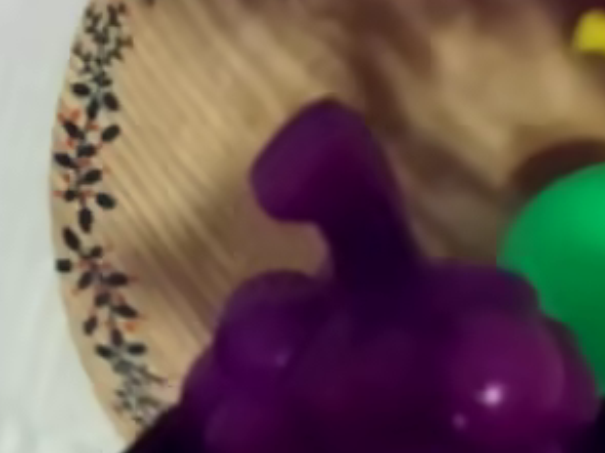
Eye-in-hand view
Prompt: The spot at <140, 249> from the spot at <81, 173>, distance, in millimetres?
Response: Roughly 33 mm.

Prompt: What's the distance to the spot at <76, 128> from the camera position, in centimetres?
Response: Roughly 25.8 cm.

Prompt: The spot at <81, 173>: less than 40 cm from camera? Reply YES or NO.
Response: YES.

